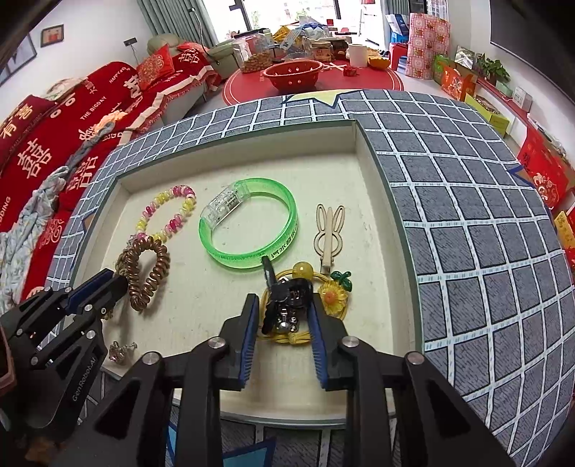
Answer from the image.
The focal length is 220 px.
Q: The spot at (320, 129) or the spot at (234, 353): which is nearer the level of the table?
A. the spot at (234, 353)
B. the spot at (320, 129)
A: B. the spot at (320, 129)
